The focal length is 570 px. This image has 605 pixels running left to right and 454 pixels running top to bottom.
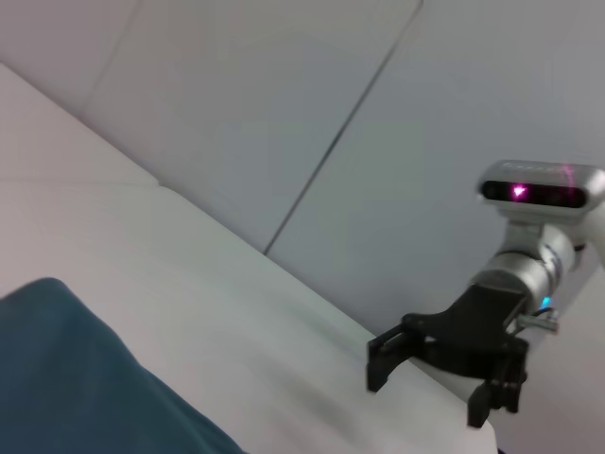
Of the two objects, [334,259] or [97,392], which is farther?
[334,259]

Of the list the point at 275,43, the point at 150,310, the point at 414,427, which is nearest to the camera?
the point at 150,310

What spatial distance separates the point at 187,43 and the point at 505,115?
0.479 metres

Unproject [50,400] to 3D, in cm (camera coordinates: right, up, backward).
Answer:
(-12.7, -8.7, -30.0)

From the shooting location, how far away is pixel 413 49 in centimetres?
80.4

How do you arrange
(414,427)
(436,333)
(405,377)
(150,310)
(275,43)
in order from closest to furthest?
(436,333) < (150,310) < (414,427) < (405,377) < (275,43)

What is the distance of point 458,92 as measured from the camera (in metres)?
0.790

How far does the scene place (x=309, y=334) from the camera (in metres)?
0.682

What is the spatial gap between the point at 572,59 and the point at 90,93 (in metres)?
0.714

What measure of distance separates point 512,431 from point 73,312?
677 mm

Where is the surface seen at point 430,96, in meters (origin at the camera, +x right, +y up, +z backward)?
(0.185, 0.188, -0.801)

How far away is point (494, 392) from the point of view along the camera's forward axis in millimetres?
384

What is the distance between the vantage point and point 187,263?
66.0cm

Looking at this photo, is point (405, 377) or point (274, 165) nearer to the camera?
point (405, 377)

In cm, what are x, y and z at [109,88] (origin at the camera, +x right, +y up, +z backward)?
(-30.0, 22.9, -93.0)

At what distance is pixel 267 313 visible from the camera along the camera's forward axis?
665mm

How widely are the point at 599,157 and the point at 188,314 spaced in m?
0.561

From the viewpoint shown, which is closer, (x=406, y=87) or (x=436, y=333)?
(x=436, y=333)

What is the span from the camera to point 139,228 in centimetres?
67.1

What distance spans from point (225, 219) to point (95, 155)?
20.8 cm

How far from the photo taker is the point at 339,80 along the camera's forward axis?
834 millimetres

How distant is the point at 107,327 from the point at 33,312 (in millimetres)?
41

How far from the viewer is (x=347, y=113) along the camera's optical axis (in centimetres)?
83.6
